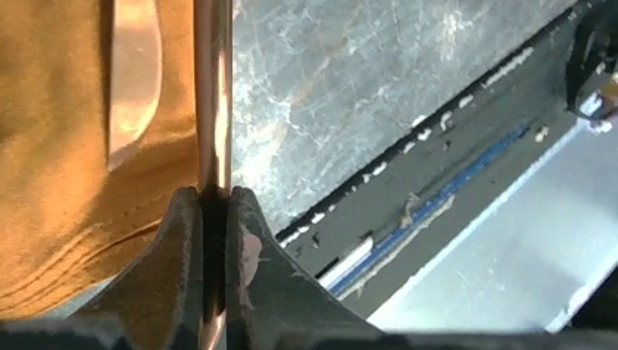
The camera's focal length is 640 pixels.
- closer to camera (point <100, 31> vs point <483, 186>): point <100, 31>
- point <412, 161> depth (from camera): 32.9 centimeters
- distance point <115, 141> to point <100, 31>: 3.1 centimeters
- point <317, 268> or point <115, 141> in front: point <115, 141>
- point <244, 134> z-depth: 22.2 centimeters
